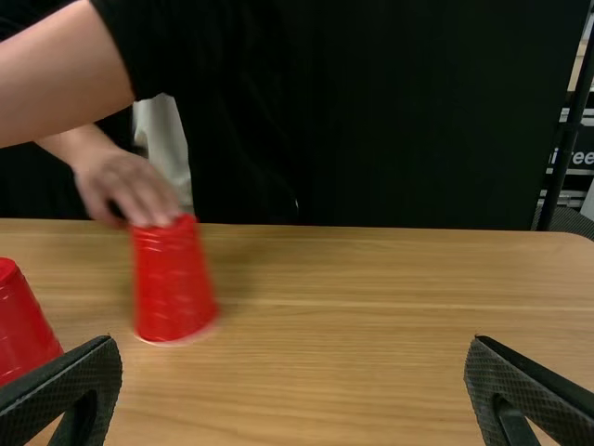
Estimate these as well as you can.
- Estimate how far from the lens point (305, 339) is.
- 14.6in
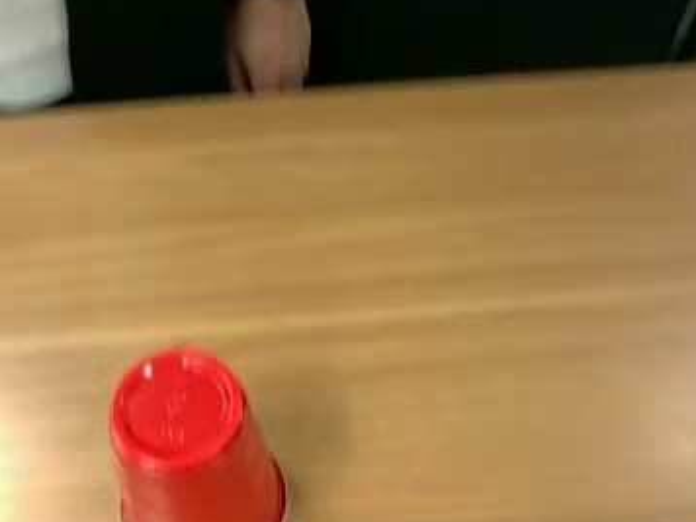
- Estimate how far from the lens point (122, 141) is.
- 23.9in
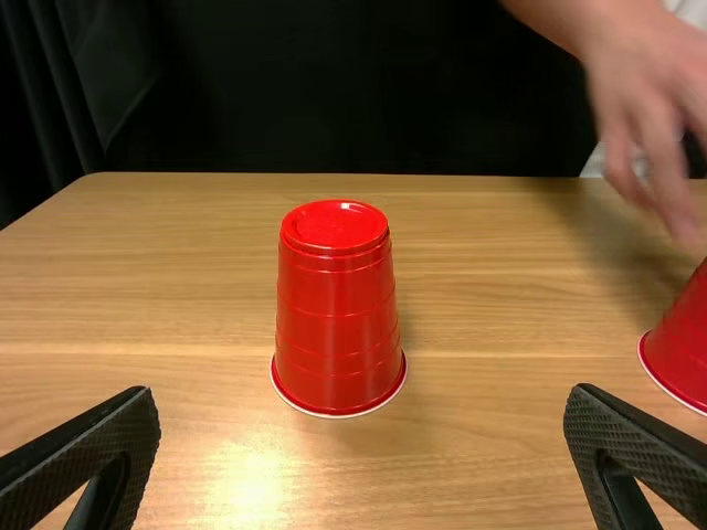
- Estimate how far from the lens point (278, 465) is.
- 9.6in
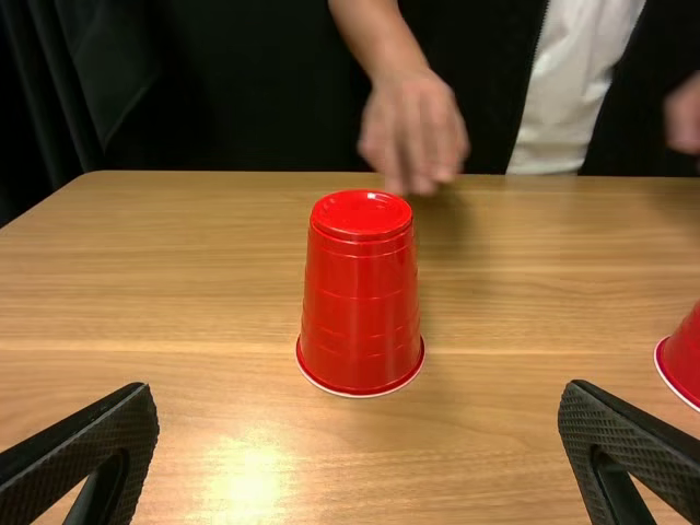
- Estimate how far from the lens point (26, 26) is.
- 23.3in
